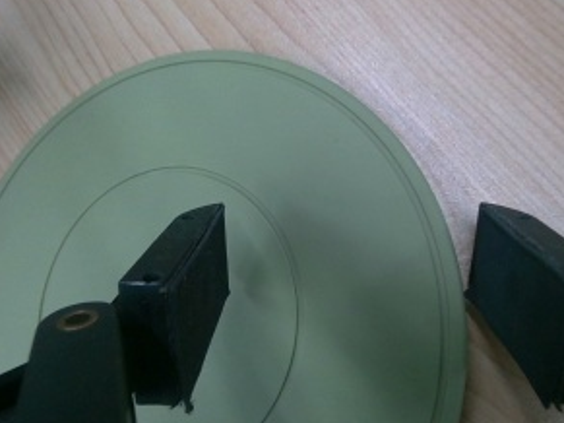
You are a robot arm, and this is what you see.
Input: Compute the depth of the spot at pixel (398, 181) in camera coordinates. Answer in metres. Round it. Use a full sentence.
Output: The depth of the spot at pixel (398, 181) is 0.11 m.
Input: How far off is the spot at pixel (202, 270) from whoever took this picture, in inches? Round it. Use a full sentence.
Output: The distance from the camera to the spot at pixel (202, 270) is 3 in.
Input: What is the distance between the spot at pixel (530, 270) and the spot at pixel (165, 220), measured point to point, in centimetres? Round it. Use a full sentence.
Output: The Euclidean distance from the spot at pixel (530, 270) to the spot at pixel (165, 220) measures 8 cm.
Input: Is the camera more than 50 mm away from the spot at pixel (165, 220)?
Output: Yes
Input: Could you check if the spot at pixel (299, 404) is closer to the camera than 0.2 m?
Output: Yes
